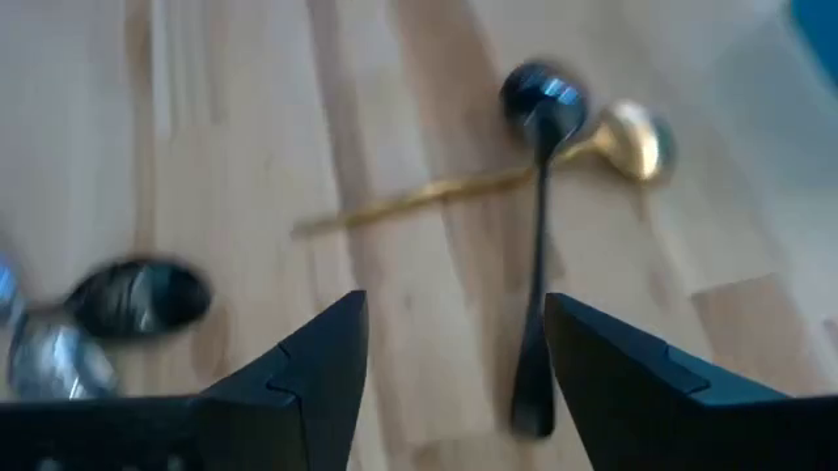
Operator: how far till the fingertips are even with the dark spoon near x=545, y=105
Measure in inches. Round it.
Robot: 4 in
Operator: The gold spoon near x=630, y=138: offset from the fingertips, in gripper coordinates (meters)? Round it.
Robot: Right by 0.08 m, up by 0.03 m and forward by 0.09 m
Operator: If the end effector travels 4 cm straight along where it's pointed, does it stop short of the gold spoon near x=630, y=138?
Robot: Yep
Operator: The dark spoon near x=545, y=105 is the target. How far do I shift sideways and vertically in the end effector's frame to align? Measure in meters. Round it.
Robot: Right by 0.04 m and up by 0.04 m
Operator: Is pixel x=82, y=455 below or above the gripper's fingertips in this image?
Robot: Below
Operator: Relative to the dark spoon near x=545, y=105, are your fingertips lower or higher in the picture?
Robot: Lower
